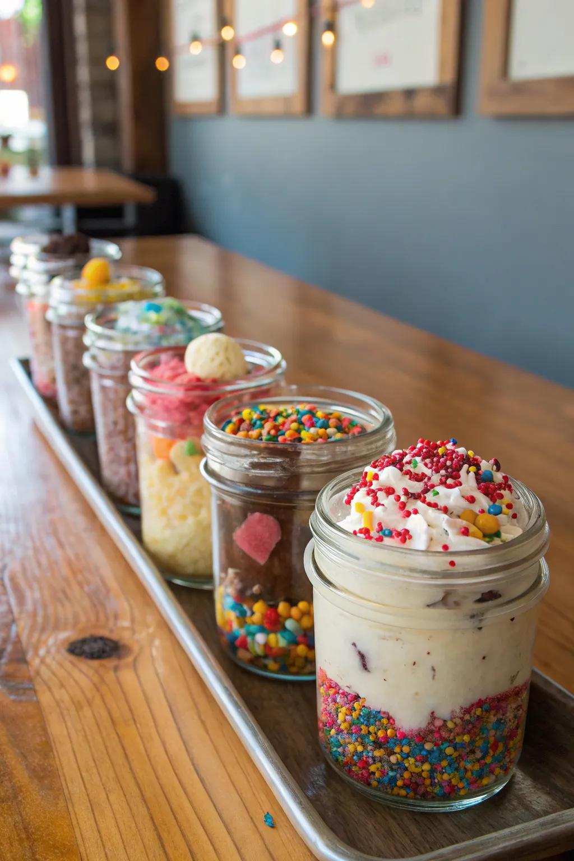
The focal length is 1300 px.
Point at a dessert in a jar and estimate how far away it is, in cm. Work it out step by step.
Location: (427, 623)
Edge pixels: (422, 809), (432, 441)
Size in the image = √((432 - 422)² + (809 - 441)²) = 368 px
Real size ≈ 12.2 cm
Distance from the camera = focal length × real size / size in the image = 1300 × 12.2 / 368 = 43.1 cm
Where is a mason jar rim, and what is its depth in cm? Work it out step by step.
Location: (420, 612)
Edge pixels: (313, 588), (537, 602)
Size in the image = √((537 - 313)² + (602 - 588)²) = 224 px
Real size ≈ 7.3 cm
Distance from the camera = focal length × real size / size in the image = 1300 × 7.3 / 224 = 42.4 cm
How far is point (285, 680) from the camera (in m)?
0.513
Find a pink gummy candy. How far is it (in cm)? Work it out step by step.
Location: (258, 536)
Edge pixels: (251, 558), (265, 514)
Size in the image = √((265 - 251)² + (558 - 514)²) = 46 px
Real size ≈ 1.8 cm
Distance from the camera = focal length × real size / size in the image = 1300 × 1.8 / 46 = 50.9 cm
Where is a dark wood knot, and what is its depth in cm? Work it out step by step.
Location: (94, 647)
Edge pixels: (66, 648), (120, 647)
Size in the image = √((120 - 66)² + (648 - 647)²) = 54 px
Real size ≈ 2.2 cm
Distance from the camera = focal length × real size / size in the image = 1300 × 2.2 / 54 = 53.0 cm
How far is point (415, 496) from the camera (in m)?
0.439
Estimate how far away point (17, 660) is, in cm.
52.5
